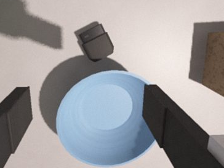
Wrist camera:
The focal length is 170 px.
viewer distance to the bowl at pixel (105, 119): 23.3 cm
distance between the plug at pixel (96, 43) and pixel (139, 71): 6.8 cm
distance from camera to the plug at pixel (96, 43): 18.4 cm
pixel (157, 42) ↔ the bowl at pixel (105, 119) distance: 11.9 cm
deeper object, pixel (117, 128) vs pixel (157, 42): Pixel (117, 128)
depth reading for pixel (128, 86): 21.5 cm
Euclidean pixel (128, 86)–pixel (118, 50): 4.7 cm
pixel (118, 50) depth estimate: 20.3 cm
